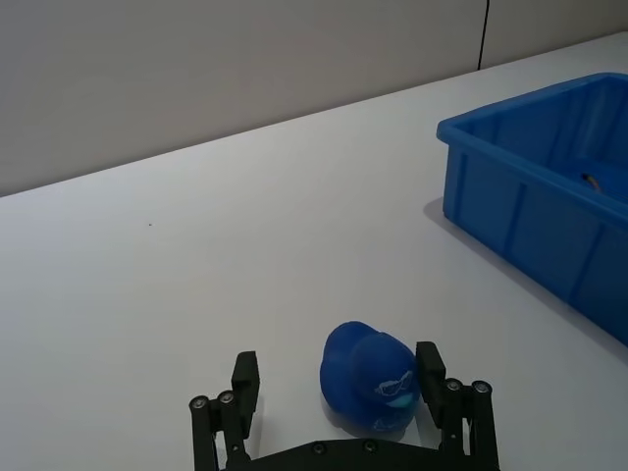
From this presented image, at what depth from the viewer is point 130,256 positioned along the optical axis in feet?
0.928

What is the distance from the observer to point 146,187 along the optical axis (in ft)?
1.188

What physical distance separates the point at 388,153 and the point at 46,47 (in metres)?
0.326

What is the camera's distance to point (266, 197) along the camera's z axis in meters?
0.333

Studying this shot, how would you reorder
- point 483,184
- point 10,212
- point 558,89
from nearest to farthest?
point 483,184 < point 558,89 < point 10,212

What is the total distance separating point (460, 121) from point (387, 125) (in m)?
0.184

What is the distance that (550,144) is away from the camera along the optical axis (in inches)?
12.32

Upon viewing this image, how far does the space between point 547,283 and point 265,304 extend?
166 mm

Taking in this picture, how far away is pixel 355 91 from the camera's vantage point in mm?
507

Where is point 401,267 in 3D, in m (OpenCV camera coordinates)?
(0.056, 0.024, 0.251)

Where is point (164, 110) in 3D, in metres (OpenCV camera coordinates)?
(-0.162, -0.128, 0.413)

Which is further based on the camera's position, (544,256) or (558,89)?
(558,89)

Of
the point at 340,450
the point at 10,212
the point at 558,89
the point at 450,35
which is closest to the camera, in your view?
the point at 340,450

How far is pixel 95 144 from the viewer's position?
0.400 meters

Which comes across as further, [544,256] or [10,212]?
[10,212]

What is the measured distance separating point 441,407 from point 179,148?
39.1cm

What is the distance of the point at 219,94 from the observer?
0.430 meters

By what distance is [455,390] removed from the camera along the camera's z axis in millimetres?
153

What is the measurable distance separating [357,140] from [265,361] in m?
0.272

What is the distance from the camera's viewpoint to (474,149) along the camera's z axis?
0.229 metres

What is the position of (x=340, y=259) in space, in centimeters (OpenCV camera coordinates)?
(1.6, 2.0, 26.2)

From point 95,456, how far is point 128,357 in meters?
0.051
